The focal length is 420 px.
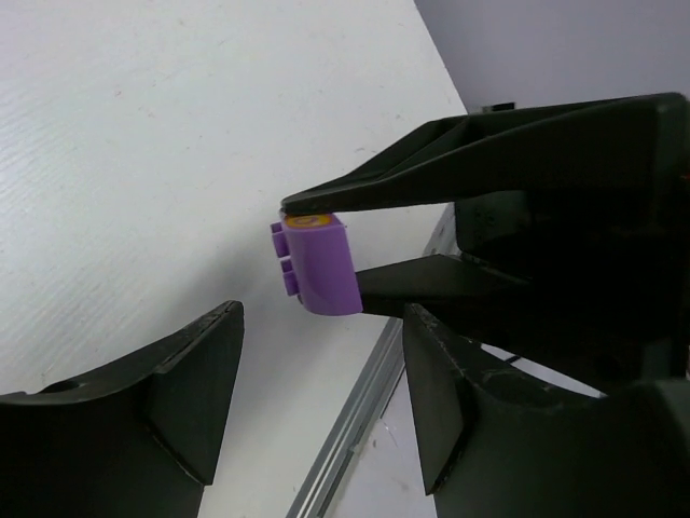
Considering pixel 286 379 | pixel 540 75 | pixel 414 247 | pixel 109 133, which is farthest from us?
pixel 540 75

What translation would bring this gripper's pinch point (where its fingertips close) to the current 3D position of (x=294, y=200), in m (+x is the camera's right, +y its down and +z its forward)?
(-0.010, -0.040, 0.010)

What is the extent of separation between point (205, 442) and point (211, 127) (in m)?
0.255

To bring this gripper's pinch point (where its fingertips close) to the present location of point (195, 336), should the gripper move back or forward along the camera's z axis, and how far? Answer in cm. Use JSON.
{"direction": "back", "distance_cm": 4.2}

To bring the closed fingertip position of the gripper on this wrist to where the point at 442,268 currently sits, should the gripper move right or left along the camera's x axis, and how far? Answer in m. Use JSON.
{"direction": "right", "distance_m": 0.049}

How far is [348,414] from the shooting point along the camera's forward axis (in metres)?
0.385

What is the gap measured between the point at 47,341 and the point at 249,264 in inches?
5.43

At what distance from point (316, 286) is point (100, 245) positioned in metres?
0.172

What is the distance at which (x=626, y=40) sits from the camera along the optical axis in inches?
19.86

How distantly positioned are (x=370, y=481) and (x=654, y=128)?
15.00 inches

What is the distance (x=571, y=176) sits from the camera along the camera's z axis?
4.36 inches

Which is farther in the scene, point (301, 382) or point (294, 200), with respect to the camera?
point (301, 382)

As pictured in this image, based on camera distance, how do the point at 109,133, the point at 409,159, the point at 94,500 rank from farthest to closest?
1. the point at 109,133
2. the point at 409,159
3. the point at 94,500

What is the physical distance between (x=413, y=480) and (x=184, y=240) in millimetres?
338

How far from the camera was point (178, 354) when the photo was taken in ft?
0.312

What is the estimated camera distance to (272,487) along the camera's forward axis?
32.2cm

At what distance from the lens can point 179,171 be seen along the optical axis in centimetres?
29.0

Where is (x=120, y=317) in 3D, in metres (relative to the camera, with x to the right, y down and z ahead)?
(-0.132, 0.033, 0.256)

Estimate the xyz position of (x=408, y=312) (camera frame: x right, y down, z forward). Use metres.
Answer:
(0.023, 0.016, 0.137)

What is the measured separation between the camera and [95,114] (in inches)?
10.03

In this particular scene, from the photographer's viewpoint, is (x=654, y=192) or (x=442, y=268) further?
(x=442, y=268)

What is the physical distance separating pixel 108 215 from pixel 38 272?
0.050 metres

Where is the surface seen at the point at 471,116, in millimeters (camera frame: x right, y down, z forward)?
(52, -57, 164)

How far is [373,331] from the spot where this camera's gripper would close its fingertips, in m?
0.276

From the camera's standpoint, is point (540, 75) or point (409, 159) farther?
point (540, 75)

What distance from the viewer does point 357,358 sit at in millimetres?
399

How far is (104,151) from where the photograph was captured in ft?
0.842
